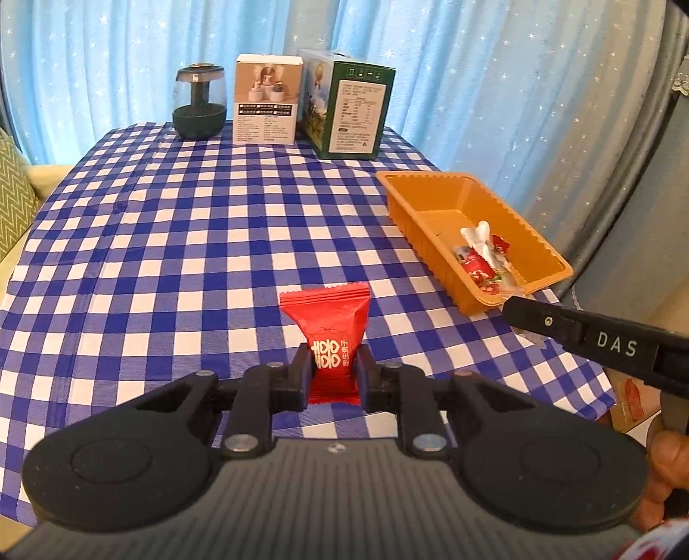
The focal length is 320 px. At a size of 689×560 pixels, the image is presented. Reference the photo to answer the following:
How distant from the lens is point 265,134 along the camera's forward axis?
0.610m

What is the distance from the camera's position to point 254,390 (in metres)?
0.083

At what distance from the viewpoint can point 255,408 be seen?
73 millimetres

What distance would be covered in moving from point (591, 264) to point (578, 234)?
0.487ft

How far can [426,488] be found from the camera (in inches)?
1.83

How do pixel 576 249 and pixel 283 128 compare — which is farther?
pixel 576 249

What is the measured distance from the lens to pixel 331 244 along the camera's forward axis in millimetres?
422

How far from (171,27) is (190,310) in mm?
864

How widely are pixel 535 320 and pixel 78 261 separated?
47.5 centimetres

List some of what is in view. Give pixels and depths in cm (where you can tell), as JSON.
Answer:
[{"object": "red candy packet", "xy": [330, 334], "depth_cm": 14.8}, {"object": "dark glass jar", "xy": [199, 103]}, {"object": "white box", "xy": [267, 105], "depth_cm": 57.0}, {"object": "green box", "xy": [353, 116], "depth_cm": 55.3}, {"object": "checked tablecloth", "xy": [172, 258], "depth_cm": 35.6}]

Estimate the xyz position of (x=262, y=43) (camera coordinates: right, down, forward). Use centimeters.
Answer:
(-21.2, -66.2, 74.0)

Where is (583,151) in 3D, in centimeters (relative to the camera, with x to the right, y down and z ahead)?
(91.1, -44.4, 85.9)

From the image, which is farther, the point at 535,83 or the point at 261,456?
the point at 535,83

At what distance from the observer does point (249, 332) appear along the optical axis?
306mm

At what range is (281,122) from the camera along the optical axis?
1.965ft

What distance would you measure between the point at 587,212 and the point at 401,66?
878 millimetres

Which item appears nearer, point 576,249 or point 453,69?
point 453,69

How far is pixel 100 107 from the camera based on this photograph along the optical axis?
0.759 meters
